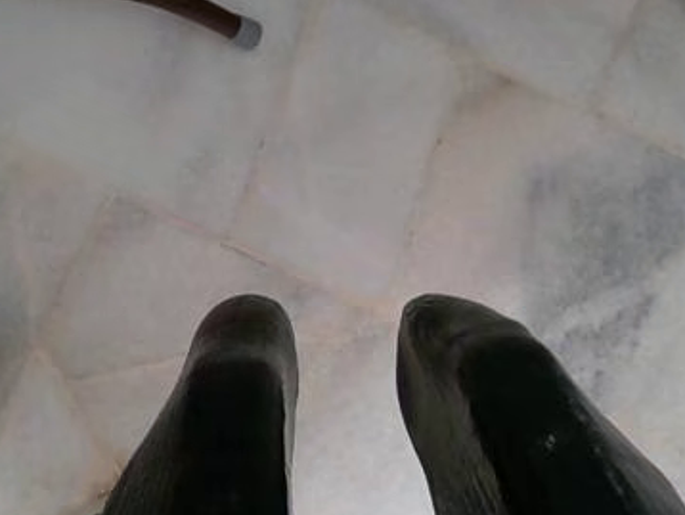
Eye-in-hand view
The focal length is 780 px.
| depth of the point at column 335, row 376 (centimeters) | 66.2 |
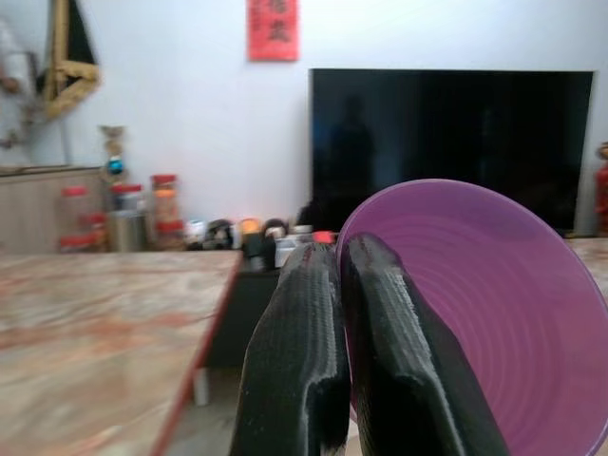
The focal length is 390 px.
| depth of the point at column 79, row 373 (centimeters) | 41.0 |
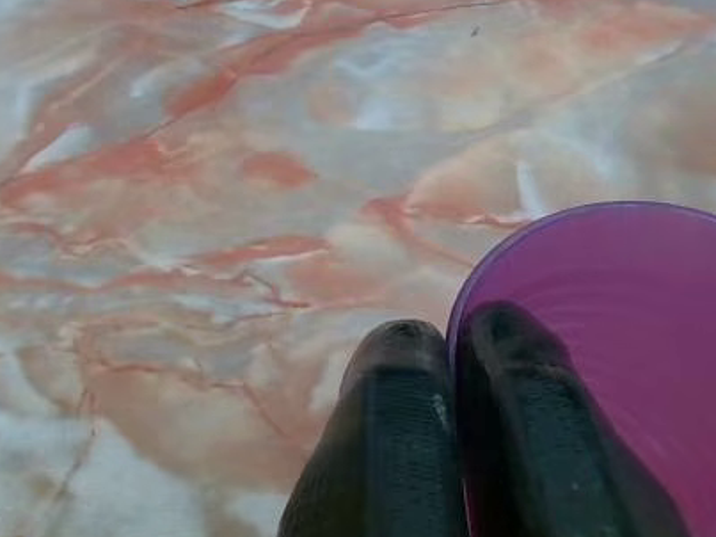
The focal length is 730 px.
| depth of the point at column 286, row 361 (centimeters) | 20.9 |
